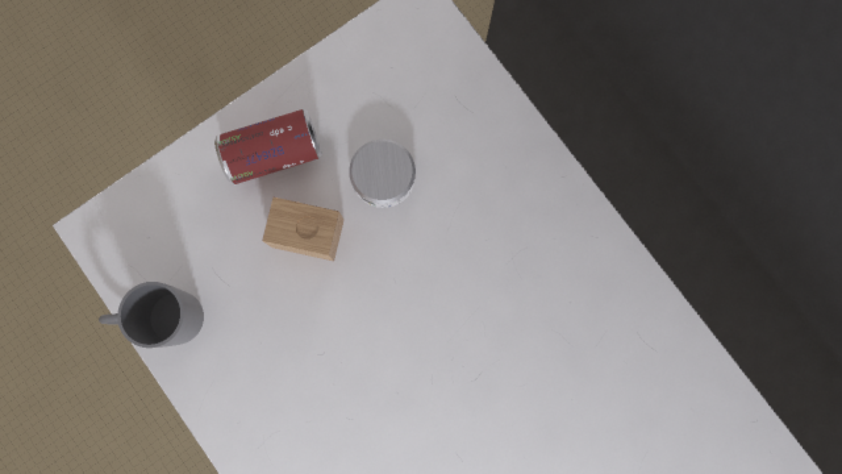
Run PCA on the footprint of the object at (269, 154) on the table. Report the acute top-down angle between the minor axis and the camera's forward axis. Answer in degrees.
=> About 18 deg
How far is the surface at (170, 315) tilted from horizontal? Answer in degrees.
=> About 0 deg
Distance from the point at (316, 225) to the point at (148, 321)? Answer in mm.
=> About 248 mm
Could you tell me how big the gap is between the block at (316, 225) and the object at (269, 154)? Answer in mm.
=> About 38 mm
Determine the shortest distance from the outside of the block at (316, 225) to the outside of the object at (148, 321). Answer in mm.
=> About 112 mm
